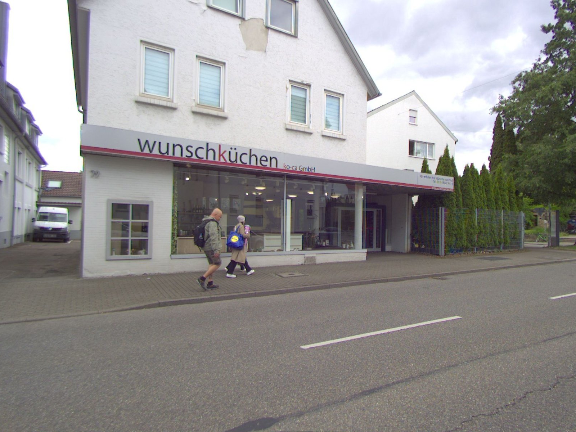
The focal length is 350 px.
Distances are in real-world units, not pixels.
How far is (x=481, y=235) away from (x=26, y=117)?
104 feet

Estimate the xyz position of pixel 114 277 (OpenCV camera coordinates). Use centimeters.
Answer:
(-426, 145, 903)

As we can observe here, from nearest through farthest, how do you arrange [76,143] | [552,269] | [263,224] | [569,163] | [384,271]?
[76,143]
[384,271]
[552,269]
[263,224]
[569,163]

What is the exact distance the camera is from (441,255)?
48.8 ft

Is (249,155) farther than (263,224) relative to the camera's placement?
No

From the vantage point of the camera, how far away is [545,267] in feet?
38.9

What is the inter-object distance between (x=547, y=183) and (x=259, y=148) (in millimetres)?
22540

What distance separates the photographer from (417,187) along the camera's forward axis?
15.7 meters

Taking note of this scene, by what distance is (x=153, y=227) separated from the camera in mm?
9841

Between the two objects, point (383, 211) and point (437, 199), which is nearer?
point (437, 199)

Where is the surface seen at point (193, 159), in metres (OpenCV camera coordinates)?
(-2.55, -1.47, 9.86)

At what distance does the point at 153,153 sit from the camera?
9346mm

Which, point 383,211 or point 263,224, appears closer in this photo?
point 383,211

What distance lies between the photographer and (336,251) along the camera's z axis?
12753 mm

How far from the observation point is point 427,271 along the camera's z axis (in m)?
10.7

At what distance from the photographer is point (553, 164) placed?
72.0ft

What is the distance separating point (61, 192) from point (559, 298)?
36816mm

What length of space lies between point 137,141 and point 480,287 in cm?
909

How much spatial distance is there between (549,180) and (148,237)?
25.8m

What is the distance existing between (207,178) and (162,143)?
6.23 m

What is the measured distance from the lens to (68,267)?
10179 mm

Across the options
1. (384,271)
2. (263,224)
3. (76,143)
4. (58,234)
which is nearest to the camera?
(76,143)

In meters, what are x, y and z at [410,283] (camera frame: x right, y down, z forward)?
(3.24, 1.72, 9.14)
